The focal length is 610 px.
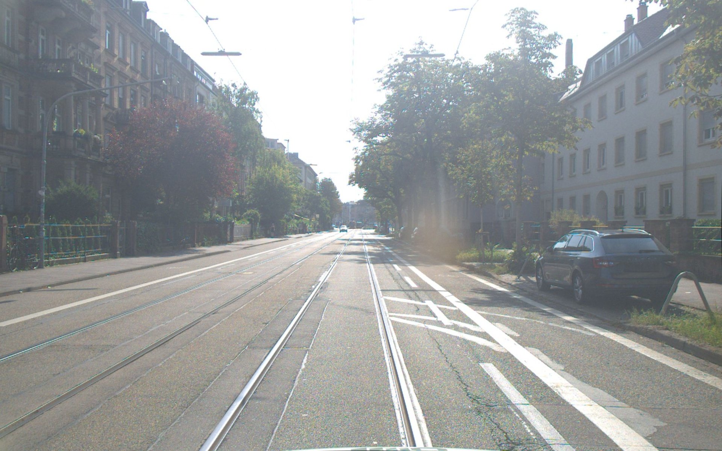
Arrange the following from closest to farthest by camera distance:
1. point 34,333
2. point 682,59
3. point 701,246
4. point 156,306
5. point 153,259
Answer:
1. point 682,59
2. point 34,333
3. point 156,306
4. point 701,246
5. point 153,259

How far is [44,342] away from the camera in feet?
25.7

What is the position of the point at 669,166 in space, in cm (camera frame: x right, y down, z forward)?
(1511, -266, 3038)

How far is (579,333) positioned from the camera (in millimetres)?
9074

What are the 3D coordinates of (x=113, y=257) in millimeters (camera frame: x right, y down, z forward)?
(-10811, 1451, 25879)

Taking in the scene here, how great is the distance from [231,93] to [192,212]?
1960cm

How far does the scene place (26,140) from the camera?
30.3 metres

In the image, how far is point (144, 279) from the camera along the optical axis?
17.7 meters

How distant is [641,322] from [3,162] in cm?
2869

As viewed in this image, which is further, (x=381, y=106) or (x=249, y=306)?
(x=381, y=106)

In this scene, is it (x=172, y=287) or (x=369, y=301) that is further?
(x=172, y=287)

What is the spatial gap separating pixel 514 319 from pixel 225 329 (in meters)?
4.76

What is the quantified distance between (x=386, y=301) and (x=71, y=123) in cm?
2475

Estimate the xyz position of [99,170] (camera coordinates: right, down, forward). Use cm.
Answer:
(-1500, -276, 3412)

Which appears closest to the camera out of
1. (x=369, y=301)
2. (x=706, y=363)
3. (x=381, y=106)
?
(x=706, y=363)

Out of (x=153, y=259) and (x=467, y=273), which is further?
(x=153, y=259)

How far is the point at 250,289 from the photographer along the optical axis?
14.9 m

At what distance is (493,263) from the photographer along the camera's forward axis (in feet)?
69.9

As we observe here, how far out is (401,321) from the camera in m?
9.78

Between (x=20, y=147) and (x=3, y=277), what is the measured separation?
15089mm

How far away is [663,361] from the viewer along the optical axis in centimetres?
728

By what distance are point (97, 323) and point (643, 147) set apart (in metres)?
31.3

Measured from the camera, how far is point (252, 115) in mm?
56278
